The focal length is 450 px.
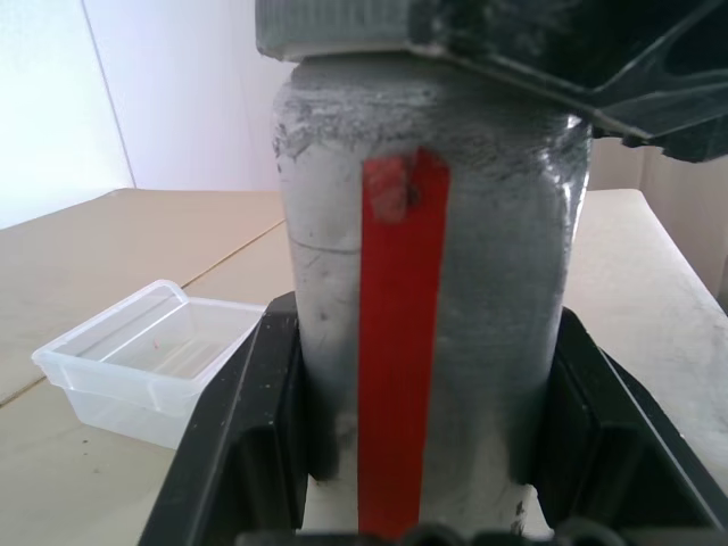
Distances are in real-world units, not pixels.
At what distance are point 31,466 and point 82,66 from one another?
701 mm

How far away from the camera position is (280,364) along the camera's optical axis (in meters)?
0.07

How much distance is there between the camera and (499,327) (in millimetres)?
58

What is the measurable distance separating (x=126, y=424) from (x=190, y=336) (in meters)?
0.09

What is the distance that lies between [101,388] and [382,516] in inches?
6.91

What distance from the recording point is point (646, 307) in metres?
0.29

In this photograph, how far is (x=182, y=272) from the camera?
0.42 meters

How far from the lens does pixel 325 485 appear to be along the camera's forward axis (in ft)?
0.25

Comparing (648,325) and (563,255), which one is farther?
(648,325)

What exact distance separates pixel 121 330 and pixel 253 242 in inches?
9.47

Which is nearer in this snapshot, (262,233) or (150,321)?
(150,321)

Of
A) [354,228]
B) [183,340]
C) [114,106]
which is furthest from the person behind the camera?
[114,106]

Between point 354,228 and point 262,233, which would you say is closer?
point 354,228

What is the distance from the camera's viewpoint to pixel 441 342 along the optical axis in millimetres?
58

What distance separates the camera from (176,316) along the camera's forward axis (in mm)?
282

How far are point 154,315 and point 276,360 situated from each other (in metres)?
0.23

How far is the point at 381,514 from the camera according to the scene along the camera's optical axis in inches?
2.76

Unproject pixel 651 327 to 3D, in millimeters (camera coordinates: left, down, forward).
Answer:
(-176, 31, 270)

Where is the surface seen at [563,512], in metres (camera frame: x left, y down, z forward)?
(-0.029, 0.035, 0.065)

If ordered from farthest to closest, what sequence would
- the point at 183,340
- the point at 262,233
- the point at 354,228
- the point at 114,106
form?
the point at 114,106
the point at 262,233
the point at 183,340
the point at 354,228

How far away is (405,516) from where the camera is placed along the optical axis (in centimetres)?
7.0

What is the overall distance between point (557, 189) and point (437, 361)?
27 millimetres

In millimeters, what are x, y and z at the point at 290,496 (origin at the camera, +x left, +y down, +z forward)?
(10, 32, 64)
